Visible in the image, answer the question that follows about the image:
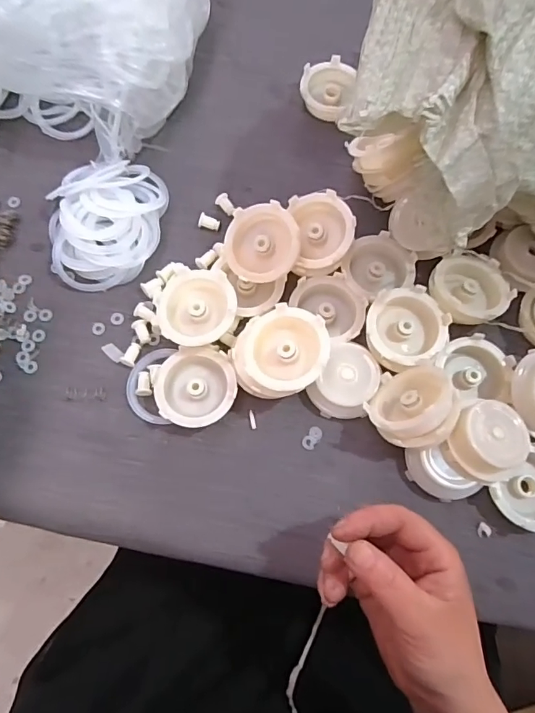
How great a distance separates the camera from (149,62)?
1.184 feet

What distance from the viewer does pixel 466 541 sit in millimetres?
304

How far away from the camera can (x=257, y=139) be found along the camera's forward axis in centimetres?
40.5

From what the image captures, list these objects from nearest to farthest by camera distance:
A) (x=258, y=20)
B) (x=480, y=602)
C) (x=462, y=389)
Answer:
(x=480, y=602) → (x=462, y=389) → (x=258, y=20)

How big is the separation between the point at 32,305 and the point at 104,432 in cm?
11.4

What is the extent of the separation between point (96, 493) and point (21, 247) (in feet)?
0.658

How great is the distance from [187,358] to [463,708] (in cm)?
24.7

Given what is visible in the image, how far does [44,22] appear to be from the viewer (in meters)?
0.341

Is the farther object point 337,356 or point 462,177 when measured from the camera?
point 337,356

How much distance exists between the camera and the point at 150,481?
1.002ft

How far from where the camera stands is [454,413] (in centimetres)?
28.6

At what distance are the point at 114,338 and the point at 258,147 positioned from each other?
8.05 inches

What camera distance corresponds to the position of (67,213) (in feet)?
1.114

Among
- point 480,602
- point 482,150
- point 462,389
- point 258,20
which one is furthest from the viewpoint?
point 258,20

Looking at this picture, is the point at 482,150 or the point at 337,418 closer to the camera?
the point at 482,150

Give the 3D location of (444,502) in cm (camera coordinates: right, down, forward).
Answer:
(11.8, 9.7, 30.9)

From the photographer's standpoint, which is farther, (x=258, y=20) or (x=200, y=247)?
(x=258, y=20)

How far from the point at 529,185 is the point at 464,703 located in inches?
11.19

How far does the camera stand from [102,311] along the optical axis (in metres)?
0.346

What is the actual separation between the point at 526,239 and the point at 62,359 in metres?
0.355

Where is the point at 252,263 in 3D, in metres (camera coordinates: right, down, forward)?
(-0.011, -0.068, 0.346)

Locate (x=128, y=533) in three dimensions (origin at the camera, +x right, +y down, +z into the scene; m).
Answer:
(-0.088, 0.112, 0.291)

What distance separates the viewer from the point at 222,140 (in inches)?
15.84
